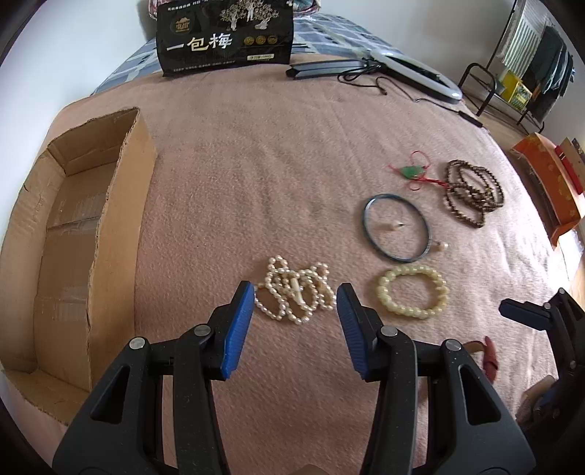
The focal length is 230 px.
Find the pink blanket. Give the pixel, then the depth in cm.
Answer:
[256, 164], 20.4 cm

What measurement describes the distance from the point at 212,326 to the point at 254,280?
0.246 ft

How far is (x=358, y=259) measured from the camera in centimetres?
17.0

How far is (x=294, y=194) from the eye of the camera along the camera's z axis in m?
0.19

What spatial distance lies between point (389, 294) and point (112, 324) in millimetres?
193

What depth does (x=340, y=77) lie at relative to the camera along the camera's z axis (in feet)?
1.05

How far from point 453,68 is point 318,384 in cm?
234.9

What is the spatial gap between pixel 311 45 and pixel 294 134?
44.0 centimetres

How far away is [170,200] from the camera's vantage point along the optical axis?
17.9 cm

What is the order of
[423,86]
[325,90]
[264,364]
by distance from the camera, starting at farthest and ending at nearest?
[423,86] → [325,90] → [264,364]

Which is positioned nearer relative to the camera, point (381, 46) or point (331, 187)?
point (331, 187)

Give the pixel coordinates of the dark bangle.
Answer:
(396, 228)

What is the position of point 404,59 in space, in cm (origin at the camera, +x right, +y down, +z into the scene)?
(31.9, -48.9, 44.7)

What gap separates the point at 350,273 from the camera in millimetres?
163

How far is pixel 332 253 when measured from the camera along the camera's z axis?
17.0 centimetres

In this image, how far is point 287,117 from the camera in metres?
0.24

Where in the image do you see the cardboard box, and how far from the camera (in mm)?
(121,227), 123 mm

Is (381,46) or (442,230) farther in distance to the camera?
(381,46)

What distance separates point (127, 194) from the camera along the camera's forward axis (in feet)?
0.43

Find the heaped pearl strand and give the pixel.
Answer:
(294,292)

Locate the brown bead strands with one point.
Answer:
(474, 192)

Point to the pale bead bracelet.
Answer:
[413,292]

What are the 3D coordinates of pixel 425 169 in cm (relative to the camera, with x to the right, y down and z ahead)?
(15.5, -7.2, 22.7)
